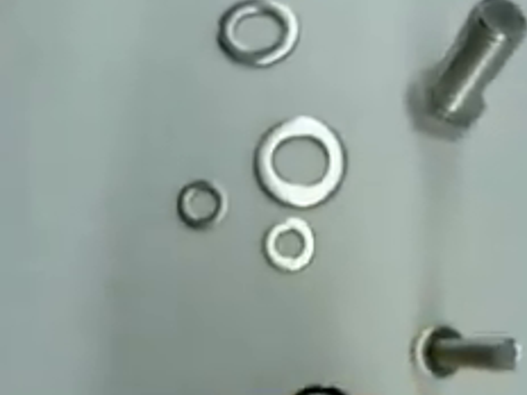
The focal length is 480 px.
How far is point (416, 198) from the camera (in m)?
0.183
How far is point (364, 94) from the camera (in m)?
0.195
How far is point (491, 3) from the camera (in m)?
0.133
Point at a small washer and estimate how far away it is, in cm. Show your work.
Position in the image: (253, 7)
Endpoints: (219, 32), (298, 32)
Size in pixels = 298 - 219 = 79 px
True size ≈ 3.5 cm
Depth = focal length · true size / size in pixels = 480 · 3.5 / 79 = 21.3 cm
